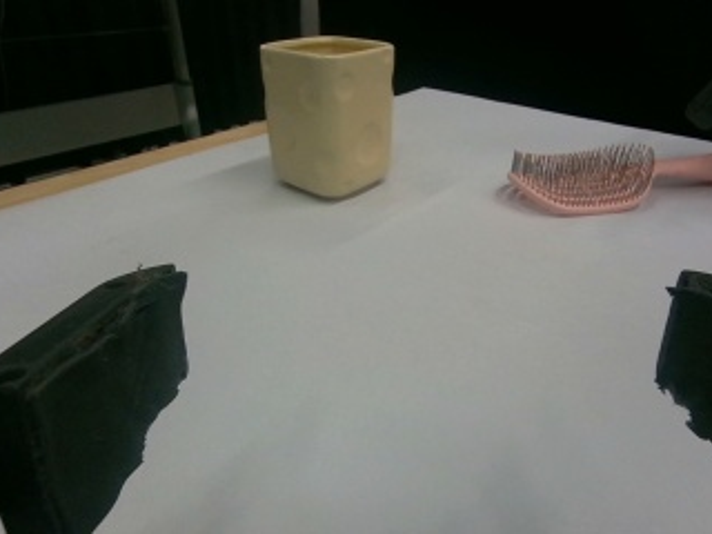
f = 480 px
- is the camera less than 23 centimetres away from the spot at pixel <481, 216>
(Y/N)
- N.
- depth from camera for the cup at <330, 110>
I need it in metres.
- Roughly 0.345 metres.
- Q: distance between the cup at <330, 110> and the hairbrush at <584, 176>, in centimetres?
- Roughly 21.4 centimetres.
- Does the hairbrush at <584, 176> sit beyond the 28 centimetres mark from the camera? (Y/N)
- Y.
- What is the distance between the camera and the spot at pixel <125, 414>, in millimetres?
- Roughly 75 millimetres.
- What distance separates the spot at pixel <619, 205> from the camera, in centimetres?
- Roughly 37.2 centimetres.
